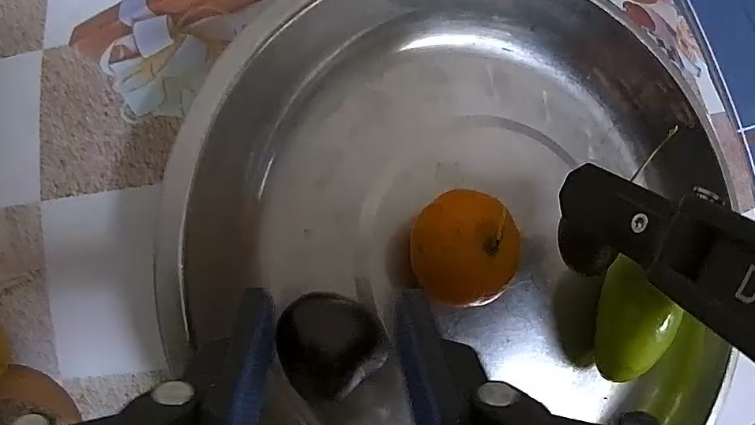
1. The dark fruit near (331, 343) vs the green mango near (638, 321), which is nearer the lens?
the dark fruit
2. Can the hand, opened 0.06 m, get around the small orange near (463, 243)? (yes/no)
yes
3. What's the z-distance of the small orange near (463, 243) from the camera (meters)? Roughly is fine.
0.14 m
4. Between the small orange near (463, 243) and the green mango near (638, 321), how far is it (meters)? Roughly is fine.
0.08 m
